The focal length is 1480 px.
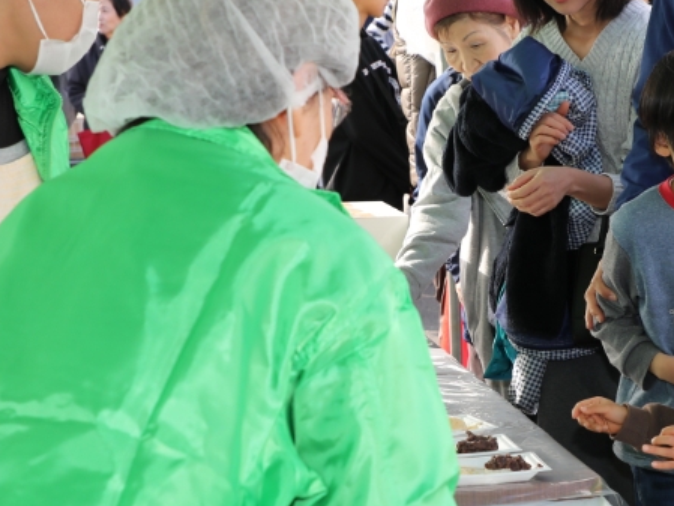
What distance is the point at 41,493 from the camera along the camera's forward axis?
1.46 meters

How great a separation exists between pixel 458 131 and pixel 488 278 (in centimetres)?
47

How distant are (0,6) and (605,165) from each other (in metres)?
1.71

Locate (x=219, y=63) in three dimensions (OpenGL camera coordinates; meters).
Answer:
(-0.12, 0.20, -1.59)

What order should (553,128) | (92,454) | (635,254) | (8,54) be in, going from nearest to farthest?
(92,454) → (8,54) → (635,254) → (553,128)

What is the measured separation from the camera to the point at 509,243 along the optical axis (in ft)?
11.9

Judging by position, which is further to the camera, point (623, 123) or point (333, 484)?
point (623, 123)

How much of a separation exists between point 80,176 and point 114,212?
0.28ft

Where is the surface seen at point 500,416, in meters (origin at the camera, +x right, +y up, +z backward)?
(0.37, -0.37, -3.29)

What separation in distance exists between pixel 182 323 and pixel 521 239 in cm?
222

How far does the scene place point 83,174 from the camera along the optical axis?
157cm

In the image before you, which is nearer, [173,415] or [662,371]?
[173,415]

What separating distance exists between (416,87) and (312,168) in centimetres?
452

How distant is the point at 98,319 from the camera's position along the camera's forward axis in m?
1.47

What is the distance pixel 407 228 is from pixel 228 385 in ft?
8.90

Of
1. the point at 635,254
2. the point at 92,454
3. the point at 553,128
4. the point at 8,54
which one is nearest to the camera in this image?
the point at 92,454

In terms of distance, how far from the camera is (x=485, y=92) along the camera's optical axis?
356 centimetres

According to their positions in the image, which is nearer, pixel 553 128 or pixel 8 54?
pixel 8 54

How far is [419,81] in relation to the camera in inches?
245

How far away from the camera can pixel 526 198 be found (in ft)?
11.2

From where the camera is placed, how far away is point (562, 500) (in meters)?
2.64

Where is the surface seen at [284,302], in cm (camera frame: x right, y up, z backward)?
(-5, -5, -146)

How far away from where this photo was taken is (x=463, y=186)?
3786mm
